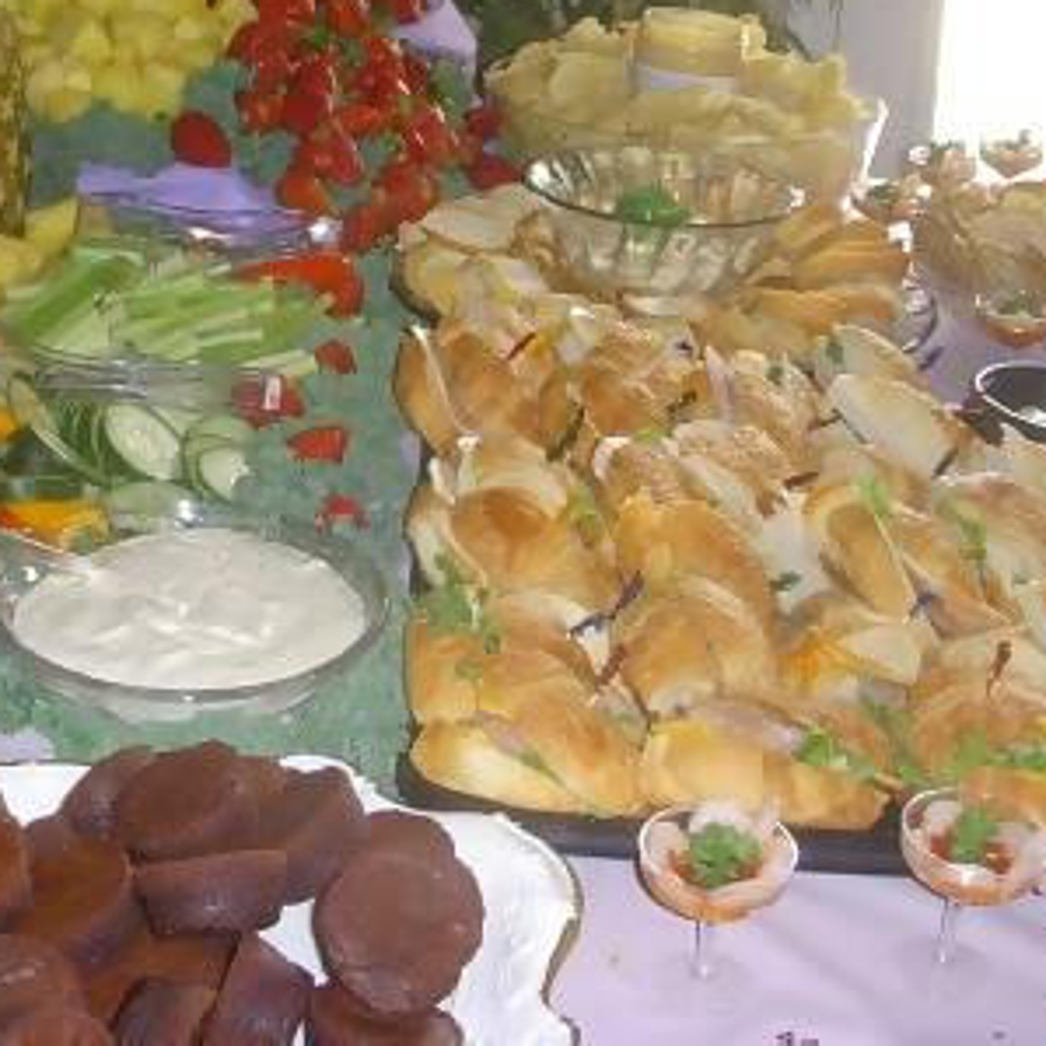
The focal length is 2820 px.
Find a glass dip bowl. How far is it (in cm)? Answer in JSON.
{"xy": [176, 697], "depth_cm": 125.5}
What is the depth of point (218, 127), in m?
2.022
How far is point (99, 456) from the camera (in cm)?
152.3
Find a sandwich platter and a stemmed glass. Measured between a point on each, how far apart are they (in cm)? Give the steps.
Sandwich platter: at (781, 603), depth ≈ 134.9 cm
Stemmed glass: at (977, 872), depth ≈ 117.5 cm
Gap across the image ≈ 11.1 cm
Depth gap = 134.9 - 117.5 = 17.4 cm
Total distance = √(gap across the image² + depth gap²) = √(11.1² + 17.4²) = 20.6 cm
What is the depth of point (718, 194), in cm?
179.4
